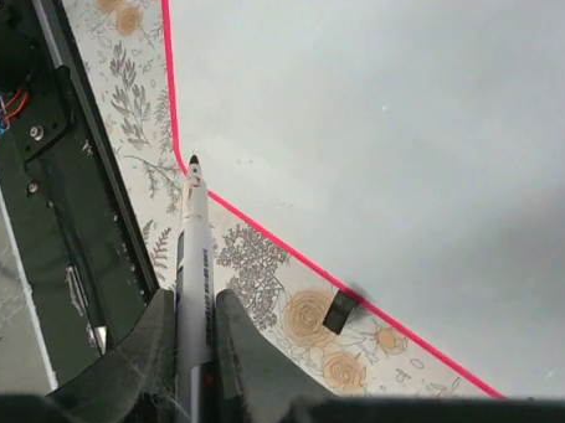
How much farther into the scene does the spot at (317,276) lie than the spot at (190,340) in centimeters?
27.1 centimeters
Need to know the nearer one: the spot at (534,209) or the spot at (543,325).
the spot at (534,209)
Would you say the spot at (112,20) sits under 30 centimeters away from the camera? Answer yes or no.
no
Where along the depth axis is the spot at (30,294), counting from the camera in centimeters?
48.2 centimeters
